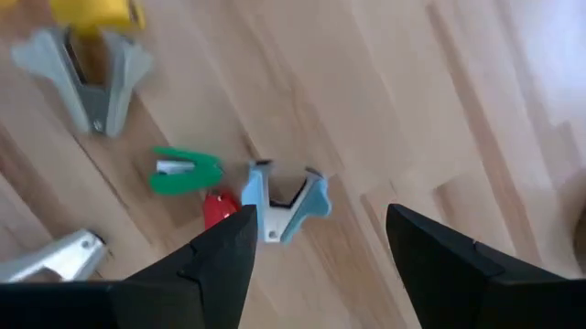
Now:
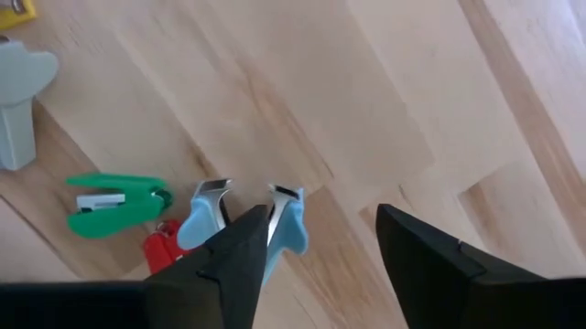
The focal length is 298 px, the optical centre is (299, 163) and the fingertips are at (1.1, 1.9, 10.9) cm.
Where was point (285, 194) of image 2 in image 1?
[313, 174]
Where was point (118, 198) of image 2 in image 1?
[189, 167]
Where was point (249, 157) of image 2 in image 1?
[285, 146]
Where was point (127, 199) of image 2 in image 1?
[196, 168]
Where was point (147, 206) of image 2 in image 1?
[210, 174]
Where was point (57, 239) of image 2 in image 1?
[127, 197]
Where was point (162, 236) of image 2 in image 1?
[217, 199]
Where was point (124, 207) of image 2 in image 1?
[192, 174]
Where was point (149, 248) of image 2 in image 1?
[206, 207]
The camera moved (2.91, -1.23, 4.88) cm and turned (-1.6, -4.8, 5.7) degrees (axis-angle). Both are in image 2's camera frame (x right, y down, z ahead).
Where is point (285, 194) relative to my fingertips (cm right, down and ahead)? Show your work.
Match in image 1: (313, 174)
Lens distortion: small
With the camera's turn undone = (313, 174) rotated by (1.6, 4.8, -5.7) degrees = (339, 163)
Shift in x = 339 - 285 = 54 px
Pixels from centre = 339 - 299 = 40 px
Depth = (focal length * move right - pixels from centre * move ahead) / shift = (298 * 2.91 - 40 * 4.88) / 54 = (867.18 - 195.2) / 54 = 671.98 / 54 = 12.4 cm
Right of the camera = (x - centre x) * depth / focal length = (285 - 299) * 12.4 / 298 = -0.6 cm
Down from the camera = (y - centre y) * depth / focal length = (194 - 163) * 12.4 / 298 = 1.3 cm
Offset = (right, down, depth) - fingertips = (-0.6, 1.3, 12.4) - (1.1, 1.9, 10.9) = (-1.7, -0.6, 1.5) cm
Between the fingers? no
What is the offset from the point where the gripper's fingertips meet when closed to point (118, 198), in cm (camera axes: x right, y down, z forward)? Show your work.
Match in image 1: (189, 167)
Lens distortion: small
With the camera's turn undone = (189, 167) rotated by (1.6, 4.8, -5.7) degrees = (217, 168)
Shift in x = 217 - 118 = 99 px
Pixels from centre = 217 - 299 = -82 px
Depth = (focal length * move right - pixels from centre * move ahead) / shift = (298 * 2.91 - (-82) * 4.88) / 99 = (867.18 - (-400.16)) / 99 = 1267.34 / 99 = 12.8 cm
Right of the camera = (x - centre x) * depth / focal length = (118 - 299) * 12.8 / 298 = -7.8 cm
Down from the camera = (y - centre y) * depth / focal length = (198 - 163) * 12.8 / 298 = 1.5 cm
Offset = (right, down, depth) - fingertips = (-7.8, 1.5, 12.8) - (1.1, 1.9, 10.9) = (-8.9, -0.4, 1.9) cm
Between the fingers? no
